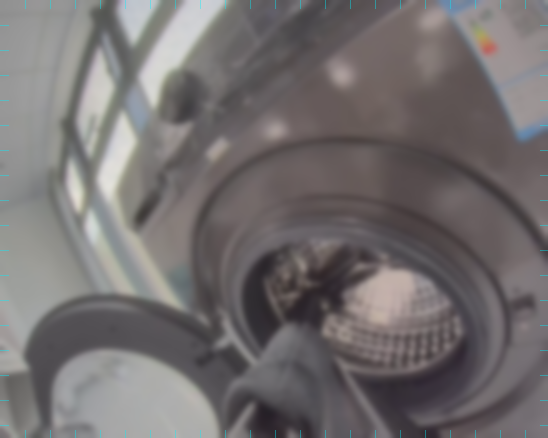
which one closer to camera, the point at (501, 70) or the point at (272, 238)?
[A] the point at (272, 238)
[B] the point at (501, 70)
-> B
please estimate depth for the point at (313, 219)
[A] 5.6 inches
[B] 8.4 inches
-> B
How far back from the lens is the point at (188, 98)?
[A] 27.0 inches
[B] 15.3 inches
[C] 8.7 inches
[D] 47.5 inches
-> C
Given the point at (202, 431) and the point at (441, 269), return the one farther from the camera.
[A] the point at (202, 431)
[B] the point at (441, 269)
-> A
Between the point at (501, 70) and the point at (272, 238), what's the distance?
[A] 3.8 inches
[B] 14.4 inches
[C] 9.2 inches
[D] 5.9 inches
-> C
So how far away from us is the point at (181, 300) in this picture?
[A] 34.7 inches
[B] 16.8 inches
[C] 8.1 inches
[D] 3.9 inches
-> B
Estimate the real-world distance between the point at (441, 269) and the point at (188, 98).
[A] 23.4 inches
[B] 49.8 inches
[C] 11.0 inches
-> C
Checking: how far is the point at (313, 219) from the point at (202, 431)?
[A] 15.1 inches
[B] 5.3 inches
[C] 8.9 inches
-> A
